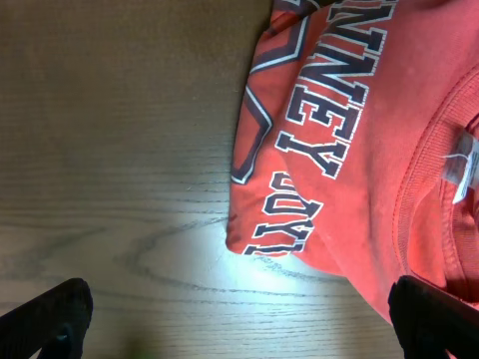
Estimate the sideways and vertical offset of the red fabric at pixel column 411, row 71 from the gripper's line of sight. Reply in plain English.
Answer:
The offset is 9.2cm to the right and 4.9cm up.
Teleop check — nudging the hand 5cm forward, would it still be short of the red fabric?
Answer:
Yes
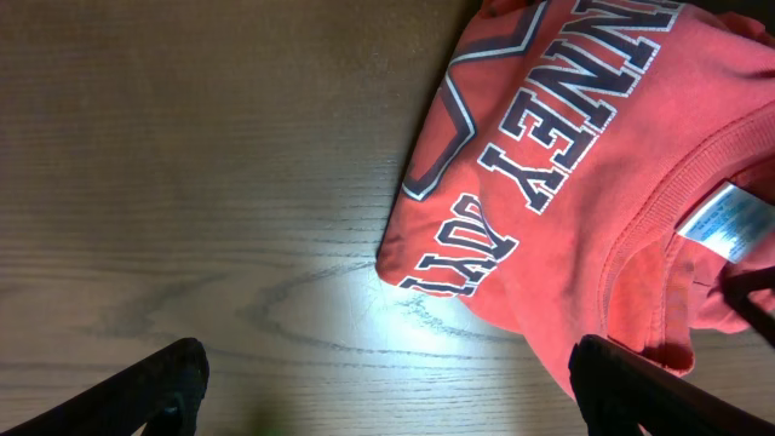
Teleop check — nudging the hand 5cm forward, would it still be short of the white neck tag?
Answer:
Yes
